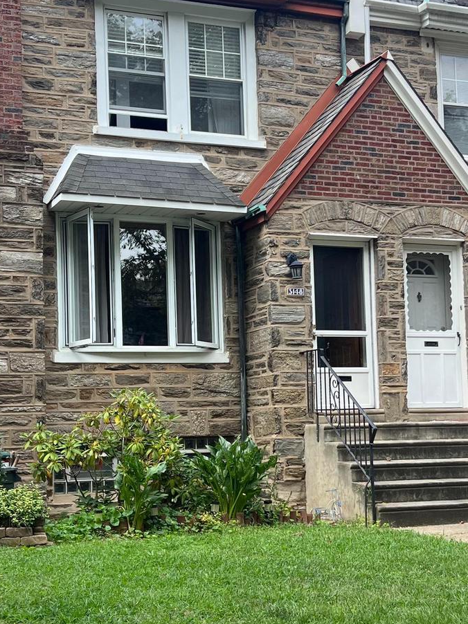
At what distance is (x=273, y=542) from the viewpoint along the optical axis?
9.37 meters

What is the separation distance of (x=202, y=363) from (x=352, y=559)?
5767 millimetres

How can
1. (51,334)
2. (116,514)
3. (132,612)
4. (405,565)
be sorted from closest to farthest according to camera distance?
(132,612)
(405,565)
(116,514)
(51,334)

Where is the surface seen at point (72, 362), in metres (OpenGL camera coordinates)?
(-2.13, -0.66, -13.01)

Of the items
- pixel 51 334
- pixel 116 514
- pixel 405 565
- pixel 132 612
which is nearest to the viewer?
pixel 132 612

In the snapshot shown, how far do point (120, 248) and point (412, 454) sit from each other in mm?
4735

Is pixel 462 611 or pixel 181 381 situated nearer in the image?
pixel 462 611

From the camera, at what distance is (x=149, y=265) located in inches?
536

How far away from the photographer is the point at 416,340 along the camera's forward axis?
14.1 meters

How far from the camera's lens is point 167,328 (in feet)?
44.7

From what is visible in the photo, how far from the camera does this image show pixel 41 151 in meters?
13.4

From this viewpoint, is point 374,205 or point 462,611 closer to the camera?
point 462,611

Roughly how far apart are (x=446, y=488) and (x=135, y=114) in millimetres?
6747

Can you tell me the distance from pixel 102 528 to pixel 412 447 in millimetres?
4082

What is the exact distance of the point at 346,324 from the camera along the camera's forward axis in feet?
45.5

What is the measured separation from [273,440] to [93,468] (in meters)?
2.51

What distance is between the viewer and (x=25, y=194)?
503 inches

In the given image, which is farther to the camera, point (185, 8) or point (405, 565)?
point (185, 8)

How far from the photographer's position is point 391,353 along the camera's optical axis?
44.6 feet

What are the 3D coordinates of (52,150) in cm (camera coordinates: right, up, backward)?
(-245, 219, -1347)

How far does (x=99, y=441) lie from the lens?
1178 centimetres

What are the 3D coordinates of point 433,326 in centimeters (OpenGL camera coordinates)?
(290, -22, -1435)

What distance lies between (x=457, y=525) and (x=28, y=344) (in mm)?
5705
